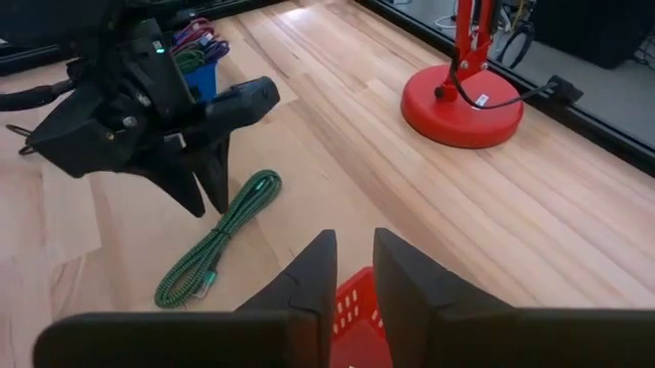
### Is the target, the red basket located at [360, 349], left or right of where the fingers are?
right

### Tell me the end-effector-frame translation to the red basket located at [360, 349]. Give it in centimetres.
1.6 centimetres to the right, 14.6 centimetres down, 9.3 centimetres forward

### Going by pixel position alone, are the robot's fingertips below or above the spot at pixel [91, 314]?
above

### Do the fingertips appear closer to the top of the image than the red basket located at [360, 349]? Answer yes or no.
yes

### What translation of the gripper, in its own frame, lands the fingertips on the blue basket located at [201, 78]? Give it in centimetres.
17.0 centimetres to the left, 3.6 centimetres up, 34.7 centimetres forward

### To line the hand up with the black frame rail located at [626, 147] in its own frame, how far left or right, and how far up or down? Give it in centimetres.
32.6 centimetres to the right, 3.4 centimetres down

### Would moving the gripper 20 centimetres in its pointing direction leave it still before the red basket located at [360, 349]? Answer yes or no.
no

